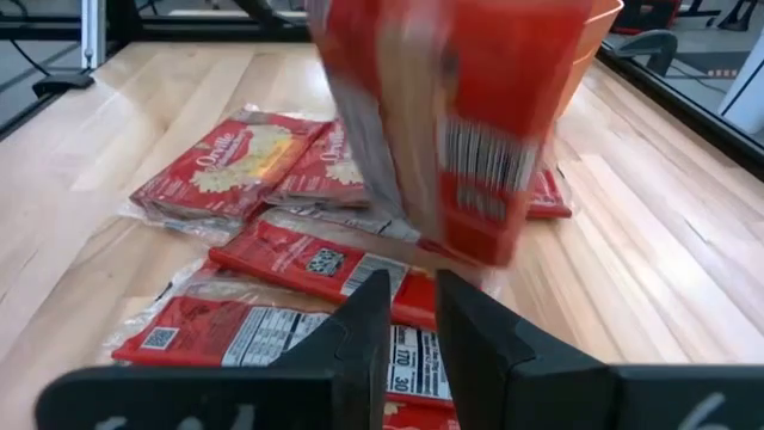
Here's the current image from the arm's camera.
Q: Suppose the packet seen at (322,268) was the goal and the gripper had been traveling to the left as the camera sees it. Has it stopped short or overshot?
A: Stopped short.
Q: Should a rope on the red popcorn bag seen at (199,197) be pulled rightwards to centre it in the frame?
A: Yes.
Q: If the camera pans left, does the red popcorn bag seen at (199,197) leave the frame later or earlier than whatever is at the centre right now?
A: Later.
